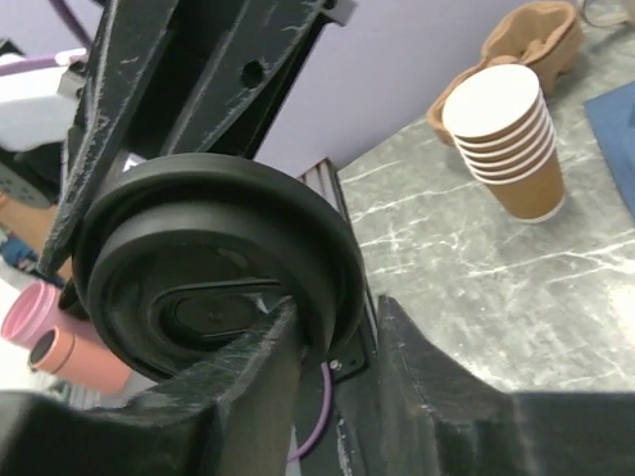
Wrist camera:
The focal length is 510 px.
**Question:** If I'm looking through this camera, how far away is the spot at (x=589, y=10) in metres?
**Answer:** ~0.642m

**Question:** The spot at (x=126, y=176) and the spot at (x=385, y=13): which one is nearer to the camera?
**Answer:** The spot at (x=126, y=176)

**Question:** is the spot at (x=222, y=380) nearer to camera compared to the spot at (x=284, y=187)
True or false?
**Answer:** True

